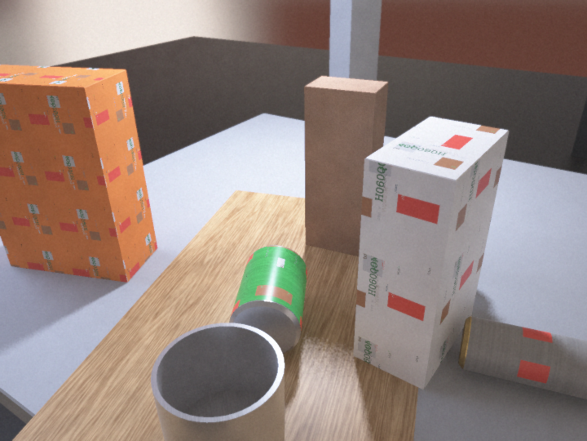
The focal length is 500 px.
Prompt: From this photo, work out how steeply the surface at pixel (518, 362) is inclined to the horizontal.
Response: 66°.

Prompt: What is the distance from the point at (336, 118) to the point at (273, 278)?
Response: 0.216 meters.

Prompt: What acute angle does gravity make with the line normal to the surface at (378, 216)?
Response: 90°.

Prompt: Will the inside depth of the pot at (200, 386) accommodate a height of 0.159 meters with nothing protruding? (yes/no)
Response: No.

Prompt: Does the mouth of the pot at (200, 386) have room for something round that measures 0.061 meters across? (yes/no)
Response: Yes.

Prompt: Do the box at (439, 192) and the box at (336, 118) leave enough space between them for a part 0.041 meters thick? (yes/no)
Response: Yes.

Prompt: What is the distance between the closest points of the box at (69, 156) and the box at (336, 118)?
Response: 0.212 meters.

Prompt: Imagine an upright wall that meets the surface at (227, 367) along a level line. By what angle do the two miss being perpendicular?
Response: 89°.

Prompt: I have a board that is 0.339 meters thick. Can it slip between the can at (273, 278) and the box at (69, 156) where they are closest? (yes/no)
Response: No.

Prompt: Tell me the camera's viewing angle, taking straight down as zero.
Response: 61°.

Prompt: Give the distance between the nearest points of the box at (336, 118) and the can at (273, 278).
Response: 0.108 meters.

